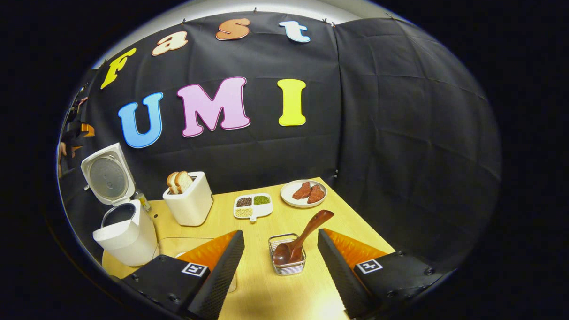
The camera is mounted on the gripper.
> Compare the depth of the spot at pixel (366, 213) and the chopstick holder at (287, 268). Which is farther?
The spot at pixel (366, 213), it's more distant.
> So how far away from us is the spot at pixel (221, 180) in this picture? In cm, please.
I'd say 75.9 centimetres.
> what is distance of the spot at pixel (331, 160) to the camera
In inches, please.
It's about 39.7 inches away.
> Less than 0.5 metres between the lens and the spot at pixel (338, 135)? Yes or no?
no
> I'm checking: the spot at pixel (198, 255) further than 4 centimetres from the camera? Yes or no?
yes
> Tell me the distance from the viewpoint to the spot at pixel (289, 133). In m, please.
The spot at pixel (289, 133) sits about 0.831 metres away.
